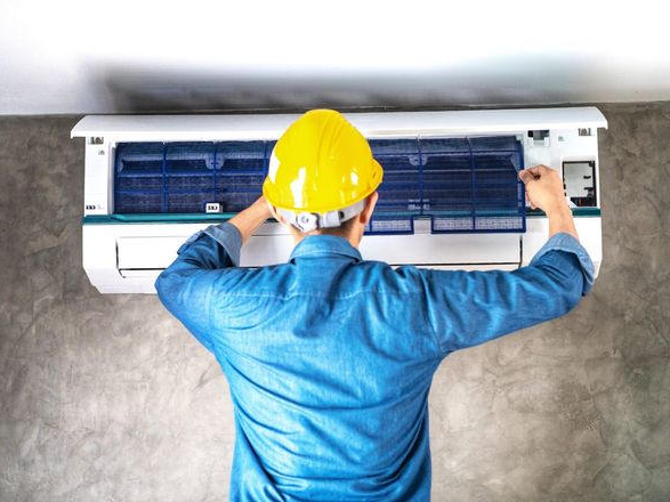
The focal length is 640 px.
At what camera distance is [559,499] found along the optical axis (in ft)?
6.74

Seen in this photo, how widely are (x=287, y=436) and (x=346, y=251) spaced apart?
37 centimetres

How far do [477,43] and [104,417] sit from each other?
1.65m

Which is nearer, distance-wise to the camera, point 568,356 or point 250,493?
point 250,493

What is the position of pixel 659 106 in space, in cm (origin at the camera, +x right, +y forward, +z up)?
(109, 214, 49)

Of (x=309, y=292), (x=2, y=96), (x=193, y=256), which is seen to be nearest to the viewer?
(x=309, y=292)

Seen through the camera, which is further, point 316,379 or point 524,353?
point 524,353

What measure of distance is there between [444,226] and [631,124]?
0.91 metres

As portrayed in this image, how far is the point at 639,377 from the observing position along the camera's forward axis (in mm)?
2079

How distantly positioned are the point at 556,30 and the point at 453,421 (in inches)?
48.2

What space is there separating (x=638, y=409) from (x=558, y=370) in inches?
11.3

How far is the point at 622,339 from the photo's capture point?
208cm

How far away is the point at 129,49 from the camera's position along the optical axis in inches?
63.9

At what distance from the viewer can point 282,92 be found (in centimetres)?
192

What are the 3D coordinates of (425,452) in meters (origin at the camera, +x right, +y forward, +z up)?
(0.19, 1.31, -0.41)

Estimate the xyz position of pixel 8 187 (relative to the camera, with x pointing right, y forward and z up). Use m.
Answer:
(-1.12, 2.19, 0.22)

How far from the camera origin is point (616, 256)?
2106 mm

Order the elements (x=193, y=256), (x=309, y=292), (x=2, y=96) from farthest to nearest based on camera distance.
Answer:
(x=2, y=96) > (x=193, y=256) > (x=309, y=292)

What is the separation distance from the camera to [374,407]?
117 centimetres

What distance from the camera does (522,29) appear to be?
1.53 meters

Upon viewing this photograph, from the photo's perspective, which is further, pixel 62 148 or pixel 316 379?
pixel 62 148

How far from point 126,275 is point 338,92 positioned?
2.73 feet

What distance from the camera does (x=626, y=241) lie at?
6.91ft
